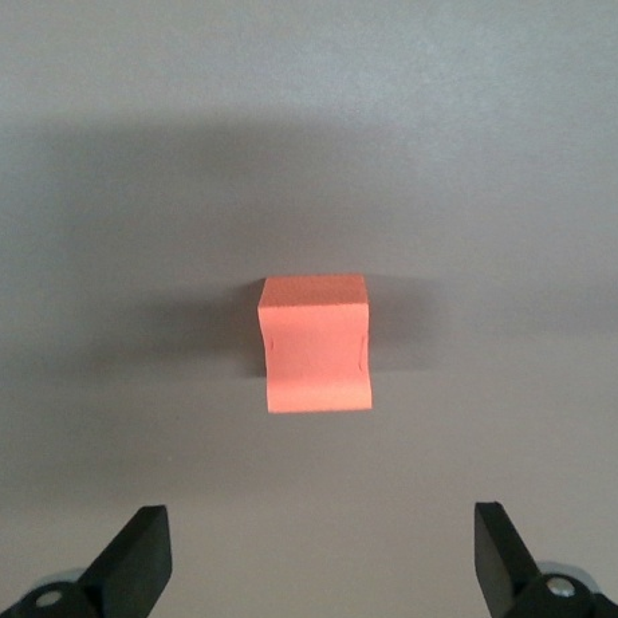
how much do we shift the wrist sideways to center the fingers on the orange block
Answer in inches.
Left by 0.4in.
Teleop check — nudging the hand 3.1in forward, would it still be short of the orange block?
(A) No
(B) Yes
(B) Yes
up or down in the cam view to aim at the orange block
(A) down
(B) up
(B) up
